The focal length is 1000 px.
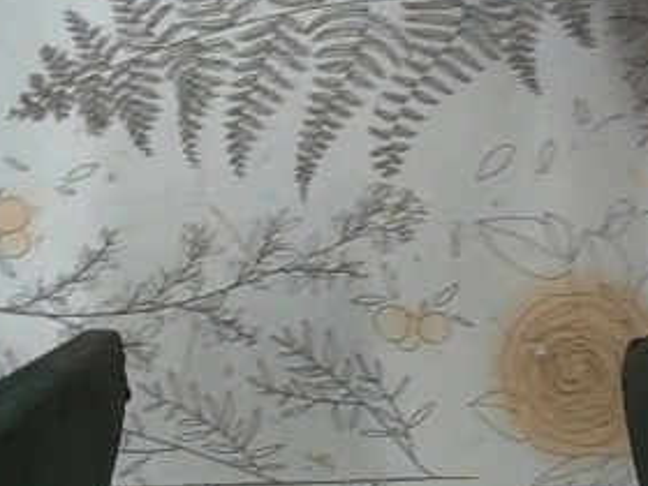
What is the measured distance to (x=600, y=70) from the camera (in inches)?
10.17

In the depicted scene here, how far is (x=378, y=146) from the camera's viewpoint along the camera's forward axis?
26.1 cm

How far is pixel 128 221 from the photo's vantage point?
0.264m

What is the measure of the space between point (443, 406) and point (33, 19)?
0.151m

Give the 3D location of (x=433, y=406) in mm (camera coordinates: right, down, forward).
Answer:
(28, 40, 248)

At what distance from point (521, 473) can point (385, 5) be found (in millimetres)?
126

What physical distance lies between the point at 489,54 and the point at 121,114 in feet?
0.324

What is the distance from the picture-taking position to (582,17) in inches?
10.29

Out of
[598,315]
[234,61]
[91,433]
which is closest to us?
[91,433]

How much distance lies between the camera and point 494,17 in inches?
10.38

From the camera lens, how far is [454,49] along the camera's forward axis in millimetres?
263

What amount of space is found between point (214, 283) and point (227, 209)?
0.020m

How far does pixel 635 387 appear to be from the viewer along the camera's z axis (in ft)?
0.473

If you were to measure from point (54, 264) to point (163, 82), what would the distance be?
0.056m

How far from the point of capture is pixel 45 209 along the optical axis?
0.875 feet

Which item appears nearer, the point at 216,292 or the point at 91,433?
the point at 91,433

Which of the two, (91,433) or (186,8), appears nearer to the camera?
(91,433)

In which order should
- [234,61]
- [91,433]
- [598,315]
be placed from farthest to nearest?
[234,61] > [598,315] > [91,433]

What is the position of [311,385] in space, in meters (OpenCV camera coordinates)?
(-0.003, 0.036, 0.252)

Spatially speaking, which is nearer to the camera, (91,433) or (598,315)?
(91,433)

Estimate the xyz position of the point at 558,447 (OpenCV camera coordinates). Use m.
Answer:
(0.058, 0.050, 0.243)

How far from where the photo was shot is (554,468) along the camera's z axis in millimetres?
242

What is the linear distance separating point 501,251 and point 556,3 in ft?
0.225
